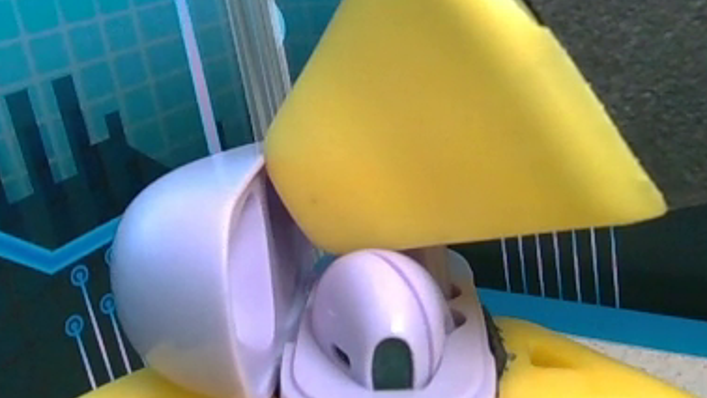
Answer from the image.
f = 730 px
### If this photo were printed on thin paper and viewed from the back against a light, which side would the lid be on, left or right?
right

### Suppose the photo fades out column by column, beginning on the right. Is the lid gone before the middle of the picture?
no

